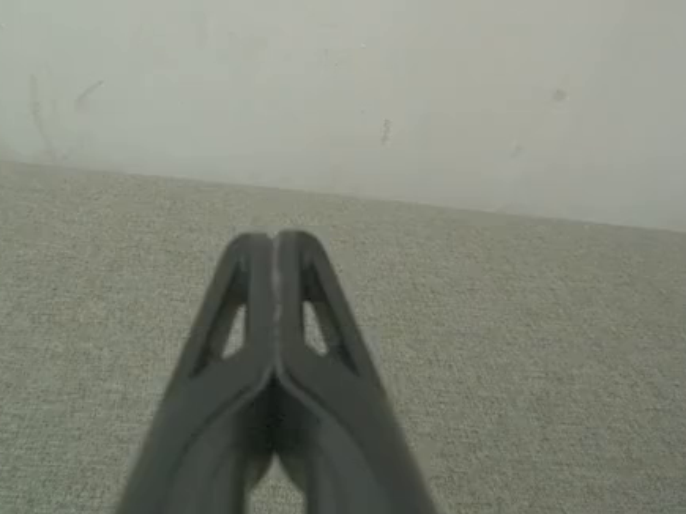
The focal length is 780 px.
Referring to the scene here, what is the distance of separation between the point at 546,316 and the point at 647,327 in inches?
1.90

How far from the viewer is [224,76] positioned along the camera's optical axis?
1.844ft

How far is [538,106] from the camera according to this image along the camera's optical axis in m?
0.592

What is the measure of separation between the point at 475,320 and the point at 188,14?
0.317 meters

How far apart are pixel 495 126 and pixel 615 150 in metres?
0.100

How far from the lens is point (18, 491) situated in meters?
0.241

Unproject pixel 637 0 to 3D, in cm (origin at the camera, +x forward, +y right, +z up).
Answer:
(54.9, 21.2, 18.3)

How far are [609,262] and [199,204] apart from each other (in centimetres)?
21.9

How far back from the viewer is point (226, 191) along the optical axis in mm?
438

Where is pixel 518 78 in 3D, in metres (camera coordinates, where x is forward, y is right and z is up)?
(0.578, 0.131, 0.134)

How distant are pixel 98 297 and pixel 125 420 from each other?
0.075 m

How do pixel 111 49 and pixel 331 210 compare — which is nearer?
pixel 331 210

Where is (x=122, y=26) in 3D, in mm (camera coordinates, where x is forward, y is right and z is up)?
(535, -159, 165)

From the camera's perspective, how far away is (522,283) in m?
0.387

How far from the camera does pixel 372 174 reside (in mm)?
618

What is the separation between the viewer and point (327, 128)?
59.2 cm

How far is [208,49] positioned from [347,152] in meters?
0.134

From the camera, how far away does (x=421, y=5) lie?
54.0 cm

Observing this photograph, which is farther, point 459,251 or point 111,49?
point 111,49

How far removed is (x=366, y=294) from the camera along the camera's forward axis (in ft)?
1.176
